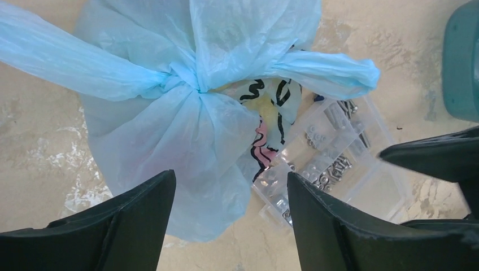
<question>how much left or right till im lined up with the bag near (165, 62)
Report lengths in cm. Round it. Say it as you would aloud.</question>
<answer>Five centimetres left</answer>
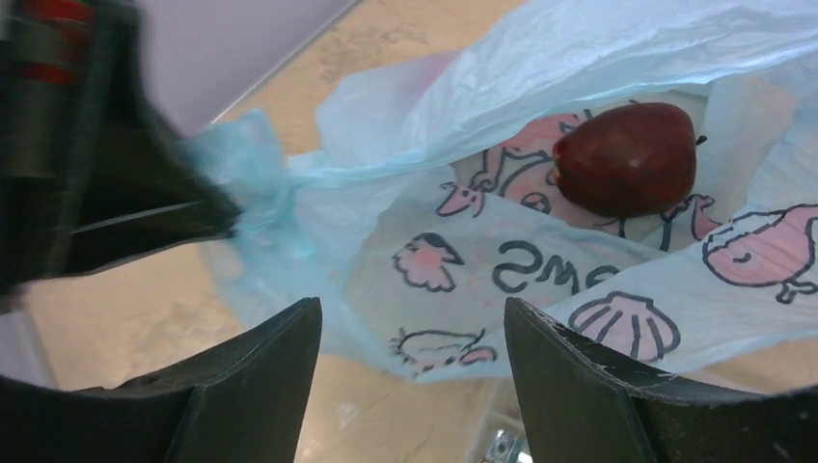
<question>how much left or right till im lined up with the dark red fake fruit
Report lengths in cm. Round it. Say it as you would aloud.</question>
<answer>Thirteen centimetres right</answer>
